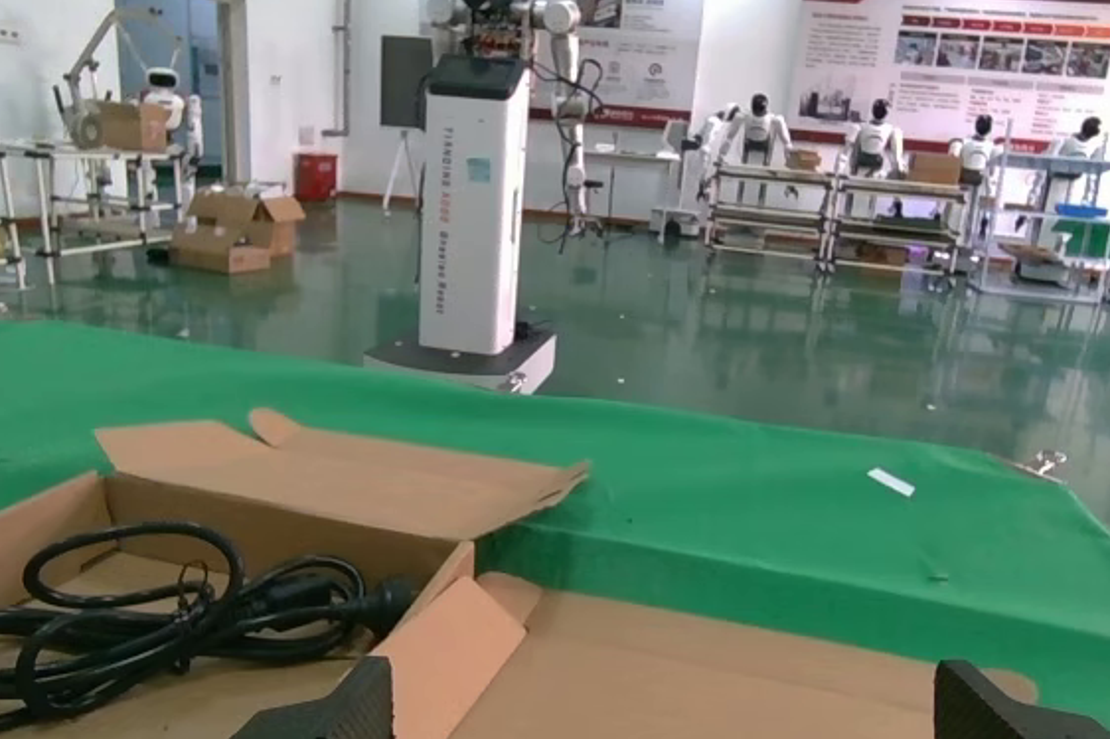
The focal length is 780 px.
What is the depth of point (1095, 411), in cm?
335.2
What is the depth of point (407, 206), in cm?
697.3
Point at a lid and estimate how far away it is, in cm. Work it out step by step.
Pixel: (392, 485)
Edges: (97, 431), (543, 507)
Size in pixels = √((543 - 97)² + (507 - 431)²) = 452 px
True size ≈ 32.2 cm
Depth = focal length × true size / size in pixels = 780 × 32.2 / 452 = 55.6 cm
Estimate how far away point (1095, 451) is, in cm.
293.2
